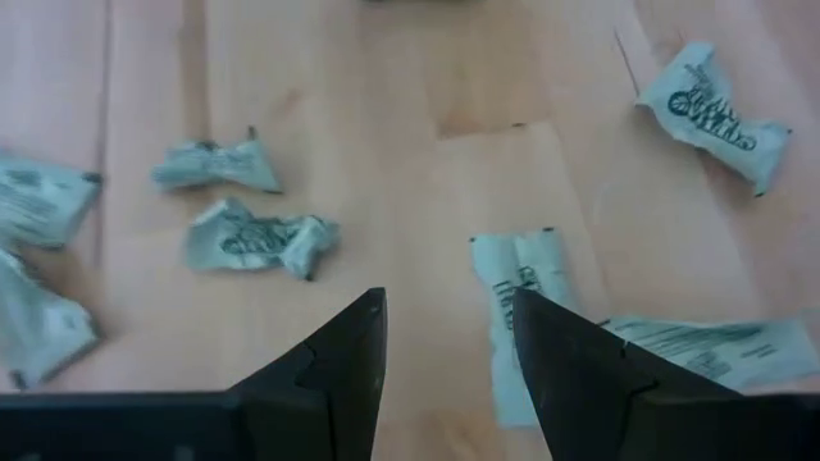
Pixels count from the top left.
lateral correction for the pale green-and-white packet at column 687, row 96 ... Right.
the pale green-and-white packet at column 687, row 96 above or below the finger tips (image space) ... Above.
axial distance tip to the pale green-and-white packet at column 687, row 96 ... 5.3 centimetres.
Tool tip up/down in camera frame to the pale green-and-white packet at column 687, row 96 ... Up.
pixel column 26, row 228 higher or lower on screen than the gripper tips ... Higher.
